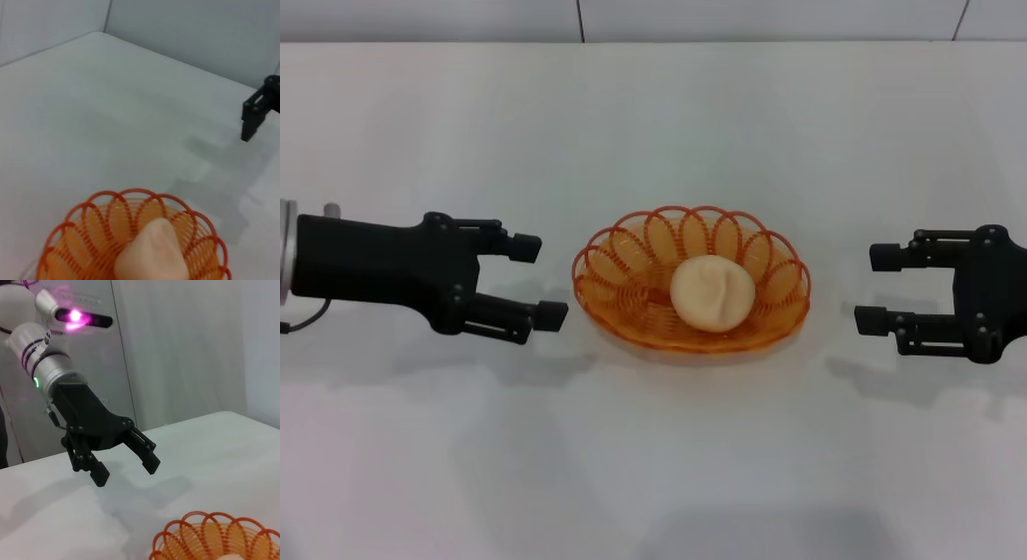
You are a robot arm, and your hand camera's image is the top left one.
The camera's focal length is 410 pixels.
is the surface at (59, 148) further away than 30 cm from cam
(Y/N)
Y
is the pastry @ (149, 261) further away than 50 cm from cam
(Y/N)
N
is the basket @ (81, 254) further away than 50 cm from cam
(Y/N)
N
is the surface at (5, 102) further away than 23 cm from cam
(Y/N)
Y
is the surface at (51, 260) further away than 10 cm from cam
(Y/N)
Y
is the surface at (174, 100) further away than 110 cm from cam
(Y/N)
N
